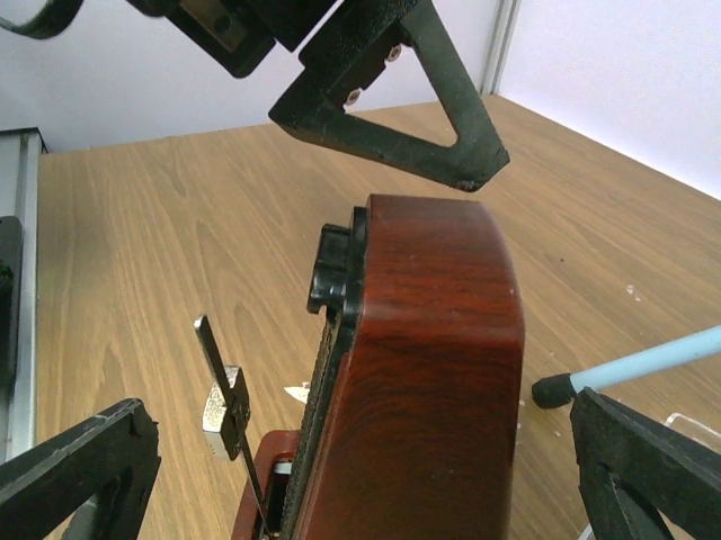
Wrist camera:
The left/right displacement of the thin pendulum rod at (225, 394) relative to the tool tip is 3 cm left.
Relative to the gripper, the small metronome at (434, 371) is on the right.
